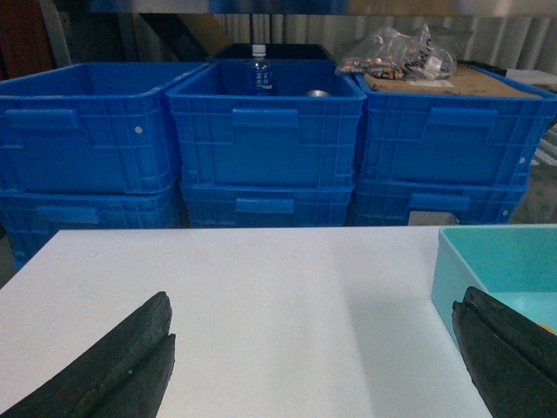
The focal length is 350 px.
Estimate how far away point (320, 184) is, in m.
0.619
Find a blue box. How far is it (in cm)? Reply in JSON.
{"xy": [384, 204], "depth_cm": 67.6}
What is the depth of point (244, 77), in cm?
88.6
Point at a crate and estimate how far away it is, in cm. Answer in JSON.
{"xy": [289, 138], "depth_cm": 57.4}
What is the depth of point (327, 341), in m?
0.394
